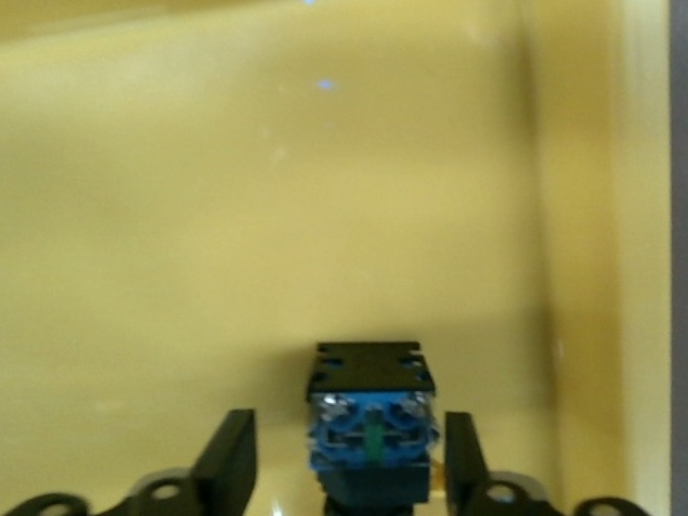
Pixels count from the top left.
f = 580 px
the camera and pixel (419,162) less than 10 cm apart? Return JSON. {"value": false}
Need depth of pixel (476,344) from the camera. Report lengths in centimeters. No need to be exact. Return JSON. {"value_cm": 19}
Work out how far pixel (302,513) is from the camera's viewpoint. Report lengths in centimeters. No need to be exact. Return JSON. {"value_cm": 21}
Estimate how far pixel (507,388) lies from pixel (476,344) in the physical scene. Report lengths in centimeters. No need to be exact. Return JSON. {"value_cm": 2}
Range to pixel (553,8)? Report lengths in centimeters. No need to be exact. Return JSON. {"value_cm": 14}
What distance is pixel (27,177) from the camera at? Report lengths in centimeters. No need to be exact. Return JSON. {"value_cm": 17}
